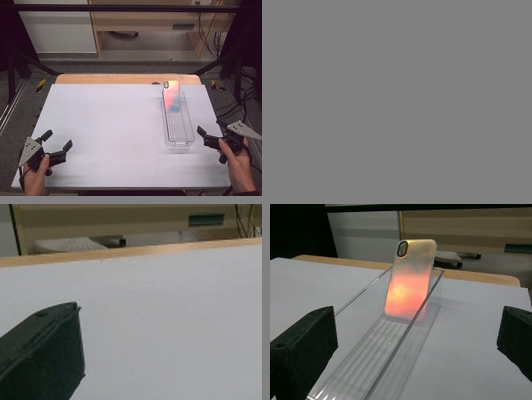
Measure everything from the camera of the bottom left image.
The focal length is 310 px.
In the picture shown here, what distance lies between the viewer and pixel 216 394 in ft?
0.731

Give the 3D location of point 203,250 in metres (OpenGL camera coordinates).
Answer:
(0.119, 0.084, -0.494)

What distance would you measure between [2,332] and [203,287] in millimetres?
219

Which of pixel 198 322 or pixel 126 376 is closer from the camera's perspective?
pixel 126 376

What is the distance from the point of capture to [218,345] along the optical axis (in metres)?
0.275

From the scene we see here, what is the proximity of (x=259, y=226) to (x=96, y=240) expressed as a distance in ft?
3.413

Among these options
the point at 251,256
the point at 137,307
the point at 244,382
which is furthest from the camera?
the point at 251,256

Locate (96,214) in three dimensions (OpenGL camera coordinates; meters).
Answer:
(-0.149, 0.399, -1.468)

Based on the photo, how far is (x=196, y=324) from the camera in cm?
30.5

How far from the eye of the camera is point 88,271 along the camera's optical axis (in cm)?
42.3

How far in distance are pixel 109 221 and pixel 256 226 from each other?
2.657ft

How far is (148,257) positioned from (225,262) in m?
0.117

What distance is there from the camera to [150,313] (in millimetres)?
328

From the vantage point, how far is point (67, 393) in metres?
0.089

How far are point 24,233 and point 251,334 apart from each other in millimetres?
1313

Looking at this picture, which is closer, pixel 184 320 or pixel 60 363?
pixel 60 363

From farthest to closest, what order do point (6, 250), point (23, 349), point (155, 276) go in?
point (6, 250) → point (155, 276) → point (23, 349)

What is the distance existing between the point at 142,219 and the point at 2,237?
1.981 feet

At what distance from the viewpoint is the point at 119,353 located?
0.272m

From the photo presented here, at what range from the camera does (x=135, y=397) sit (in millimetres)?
227

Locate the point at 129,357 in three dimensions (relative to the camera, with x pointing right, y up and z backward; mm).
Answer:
(0, -46, -266)

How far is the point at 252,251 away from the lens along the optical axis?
1.613 ft

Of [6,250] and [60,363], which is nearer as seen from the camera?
[60,363]
